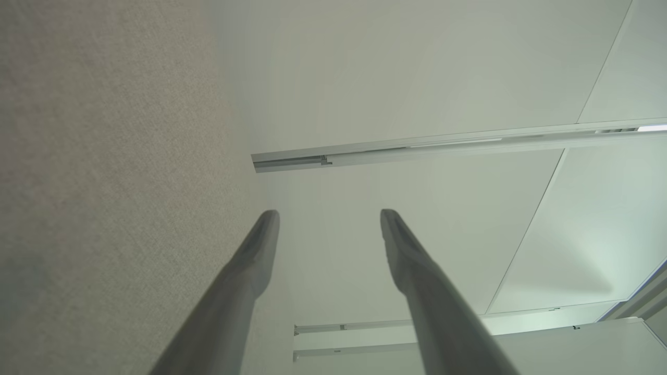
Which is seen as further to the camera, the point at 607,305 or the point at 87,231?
the point at 607,305

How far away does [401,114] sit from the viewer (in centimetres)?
72.1

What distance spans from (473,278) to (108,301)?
1.301 meters

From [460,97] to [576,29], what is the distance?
0.299m

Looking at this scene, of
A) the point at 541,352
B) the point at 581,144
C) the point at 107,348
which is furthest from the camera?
the point at 541,352

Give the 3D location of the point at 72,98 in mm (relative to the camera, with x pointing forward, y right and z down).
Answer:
(129, -141, -55)

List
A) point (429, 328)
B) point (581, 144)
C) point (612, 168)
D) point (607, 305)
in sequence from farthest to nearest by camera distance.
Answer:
point (607, 305)
point (612, 168)
point (581, 144)
point (429, 328)

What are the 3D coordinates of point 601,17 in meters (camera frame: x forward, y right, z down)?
(0.563, 0.640, -0.437)

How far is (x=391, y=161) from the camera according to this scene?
31.88 inches

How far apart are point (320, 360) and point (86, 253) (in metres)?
1.326

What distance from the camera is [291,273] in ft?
3.602

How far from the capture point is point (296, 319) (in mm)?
1307

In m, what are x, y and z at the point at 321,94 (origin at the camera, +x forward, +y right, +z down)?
(0.675, -0.035, -0.278)

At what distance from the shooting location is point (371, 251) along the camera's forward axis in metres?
1.046

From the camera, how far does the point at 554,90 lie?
68.4cm

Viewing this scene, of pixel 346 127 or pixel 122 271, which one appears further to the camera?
pixel 346 127

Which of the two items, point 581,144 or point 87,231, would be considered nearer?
point 87,231

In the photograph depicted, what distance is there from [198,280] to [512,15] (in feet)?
2.689

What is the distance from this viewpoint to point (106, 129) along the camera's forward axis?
0.150 meters

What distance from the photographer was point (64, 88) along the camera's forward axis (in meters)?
0.125

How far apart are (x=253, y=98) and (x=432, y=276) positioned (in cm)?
70.2

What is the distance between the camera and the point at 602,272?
1190 millimetres
